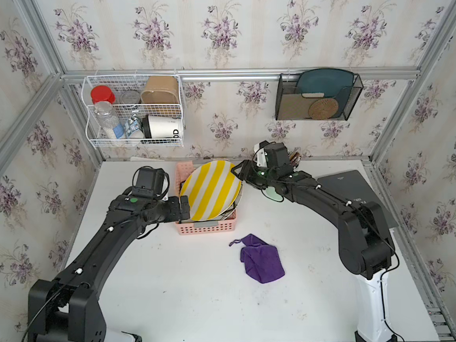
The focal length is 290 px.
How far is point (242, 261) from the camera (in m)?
0.92
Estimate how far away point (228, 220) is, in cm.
95.7
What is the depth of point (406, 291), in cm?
88.7
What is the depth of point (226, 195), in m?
0.99
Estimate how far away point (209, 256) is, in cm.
96.9
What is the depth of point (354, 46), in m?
0.93
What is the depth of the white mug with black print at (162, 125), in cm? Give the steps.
Edge pixels: (142, 125), (181, 125)
True size ~ 12.7 cm
Size in pixels = 181 - 142 = 39 px
Distance = focal length * true size / size in pixels = 290 * 12.7 / 39 = 94.4 cm
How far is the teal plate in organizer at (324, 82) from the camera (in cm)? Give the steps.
Edge pixels: (324, 68), (324, 97)
True size ~ 9.0 cm
Size in pixels = 97 - 68 = 29 px
Distance = focal length * true size / size in pixels = 290 * 9.0 / 29 = 90.0 cm
